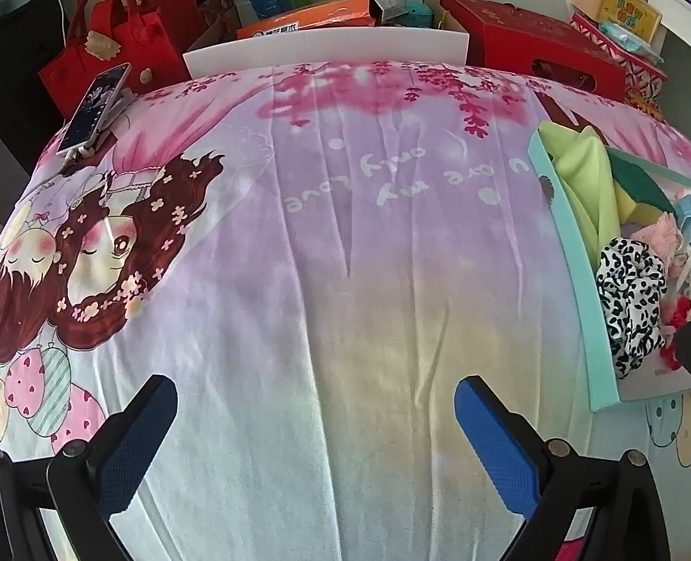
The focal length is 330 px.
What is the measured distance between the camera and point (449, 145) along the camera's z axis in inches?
10.47

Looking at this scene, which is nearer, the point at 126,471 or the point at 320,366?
the point at 126,471

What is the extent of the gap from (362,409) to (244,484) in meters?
0.076

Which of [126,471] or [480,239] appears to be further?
[480,239]

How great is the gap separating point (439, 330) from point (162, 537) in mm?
208

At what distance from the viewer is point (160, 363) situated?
17.8 cm

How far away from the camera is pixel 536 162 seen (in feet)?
0.802

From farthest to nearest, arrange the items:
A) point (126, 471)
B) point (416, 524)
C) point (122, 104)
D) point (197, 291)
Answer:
point (122, 104)
point (197, 291)
point (416, 524)
point (126, 471)

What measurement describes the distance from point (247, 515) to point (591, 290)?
0.788 feet

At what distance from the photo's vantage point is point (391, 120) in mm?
285

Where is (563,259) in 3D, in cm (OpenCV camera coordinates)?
(16.2, -1.6, 20.5)

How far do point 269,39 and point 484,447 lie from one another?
0.486m

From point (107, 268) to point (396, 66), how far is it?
1.285 feet

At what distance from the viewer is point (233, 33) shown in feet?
1.650

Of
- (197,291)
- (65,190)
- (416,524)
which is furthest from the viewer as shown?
(65,190)

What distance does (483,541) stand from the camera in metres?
0.124

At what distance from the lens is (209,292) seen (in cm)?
20.1

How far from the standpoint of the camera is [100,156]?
29.5 centimetres

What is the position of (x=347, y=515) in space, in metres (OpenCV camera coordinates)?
(0.004, 0.119, 0.137)

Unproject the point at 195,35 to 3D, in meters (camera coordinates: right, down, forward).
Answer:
(-0.234, -0.409, 0.387)

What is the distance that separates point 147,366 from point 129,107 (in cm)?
40.5

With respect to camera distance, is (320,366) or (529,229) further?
(529,229)

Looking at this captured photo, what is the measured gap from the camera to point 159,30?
0.312m
